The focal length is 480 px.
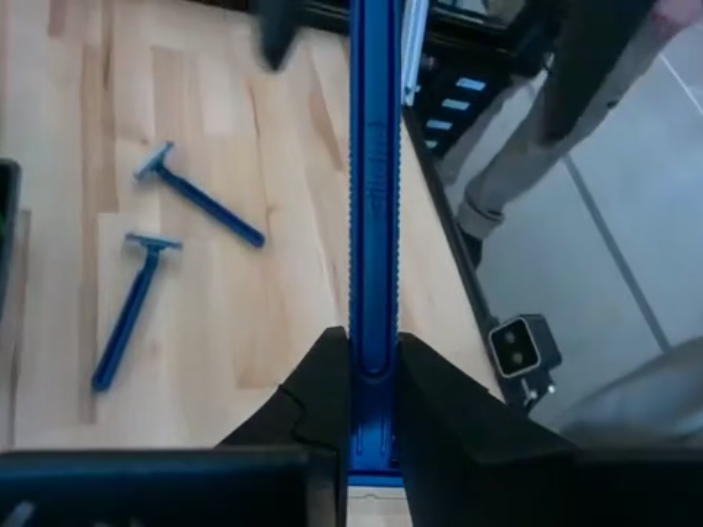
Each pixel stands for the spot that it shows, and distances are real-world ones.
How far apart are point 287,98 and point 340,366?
45.5 cm

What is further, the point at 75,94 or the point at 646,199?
the point at 646,199

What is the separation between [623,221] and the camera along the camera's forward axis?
2.013m

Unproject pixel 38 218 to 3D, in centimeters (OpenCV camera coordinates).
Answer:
(-22.3, -3.2, 32.3)

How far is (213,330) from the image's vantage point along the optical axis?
33.9cm

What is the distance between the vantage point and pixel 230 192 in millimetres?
405

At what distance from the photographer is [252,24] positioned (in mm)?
528

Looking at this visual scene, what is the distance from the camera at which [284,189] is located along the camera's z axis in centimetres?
43.2

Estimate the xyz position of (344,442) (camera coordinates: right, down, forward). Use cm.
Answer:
(-0.1, 2.5, 6.6)

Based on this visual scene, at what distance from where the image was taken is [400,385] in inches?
3.46

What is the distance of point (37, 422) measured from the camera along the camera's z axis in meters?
0.266

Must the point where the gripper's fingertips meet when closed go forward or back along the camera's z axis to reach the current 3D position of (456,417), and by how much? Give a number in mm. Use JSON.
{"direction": "back", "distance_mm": 43}

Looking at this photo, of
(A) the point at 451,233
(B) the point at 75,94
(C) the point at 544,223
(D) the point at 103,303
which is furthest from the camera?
(C) the point at 544,223

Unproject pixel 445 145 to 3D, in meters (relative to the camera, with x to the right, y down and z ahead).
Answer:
(0.160, -0.201, 0.823)

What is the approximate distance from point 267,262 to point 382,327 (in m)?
0.298

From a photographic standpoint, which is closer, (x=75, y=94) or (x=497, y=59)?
(x=75, y=94)

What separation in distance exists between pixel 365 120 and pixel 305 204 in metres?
0.340

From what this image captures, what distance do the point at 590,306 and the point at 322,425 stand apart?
1.881m

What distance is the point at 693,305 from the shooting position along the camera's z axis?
1.930m

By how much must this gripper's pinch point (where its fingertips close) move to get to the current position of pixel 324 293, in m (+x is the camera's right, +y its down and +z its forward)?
(-0.027, 0.005, 0.286)

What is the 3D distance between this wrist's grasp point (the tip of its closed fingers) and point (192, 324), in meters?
0.256

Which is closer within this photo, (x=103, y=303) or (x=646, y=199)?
(x=103, y=303)

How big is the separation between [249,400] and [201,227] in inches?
5.62

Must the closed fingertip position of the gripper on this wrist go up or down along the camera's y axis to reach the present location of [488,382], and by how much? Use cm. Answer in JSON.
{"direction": "down", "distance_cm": 8.5}

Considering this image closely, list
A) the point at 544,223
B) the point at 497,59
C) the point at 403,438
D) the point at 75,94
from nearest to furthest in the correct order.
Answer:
the point at 403,438, the point at 75,94, the point at 497,59, the point at 544,223

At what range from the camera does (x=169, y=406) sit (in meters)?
0.301

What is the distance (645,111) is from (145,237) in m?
2.949
